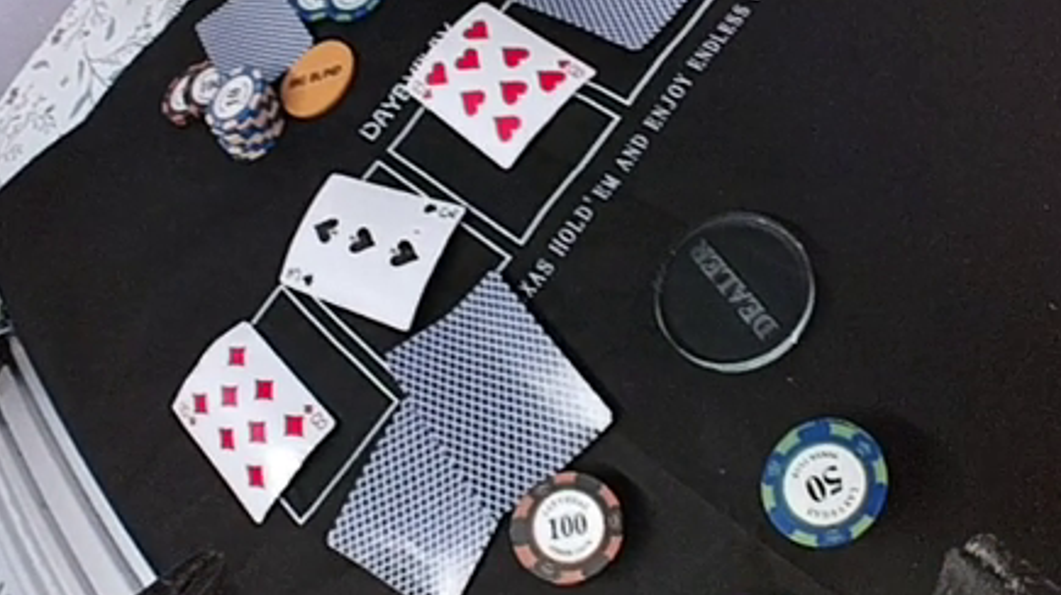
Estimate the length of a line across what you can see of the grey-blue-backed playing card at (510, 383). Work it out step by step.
Real size ~ 6.1 cm
Endpoints: (436, 441), (558, 347)
Apparent size = sqrt((558 - 436)**2 + (441 - 347)**2) = 154 px
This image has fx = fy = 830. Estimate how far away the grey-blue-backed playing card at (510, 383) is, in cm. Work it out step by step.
Depth = focal length * real size / apparent size = 830 * 6.1 / 154 = 32.9 cm
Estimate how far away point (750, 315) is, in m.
0.295
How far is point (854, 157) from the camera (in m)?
0.315
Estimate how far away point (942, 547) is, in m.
0.239
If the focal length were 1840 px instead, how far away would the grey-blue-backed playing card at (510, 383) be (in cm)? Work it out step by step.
Depth = focal length * real size / apparent size = 1840 * 6.1 / 154 = 72.9 cm
